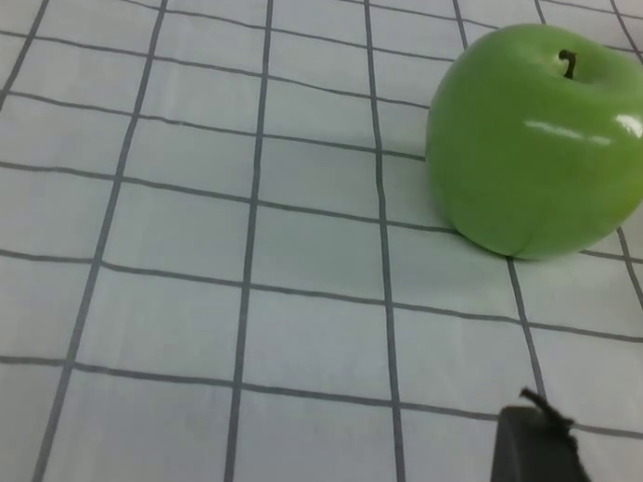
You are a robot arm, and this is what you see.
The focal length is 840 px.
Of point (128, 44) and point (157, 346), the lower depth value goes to point (157, 346).
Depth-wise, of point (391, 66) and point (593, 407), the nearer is point (593, 407).
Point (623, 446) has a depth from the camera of 26 cm.
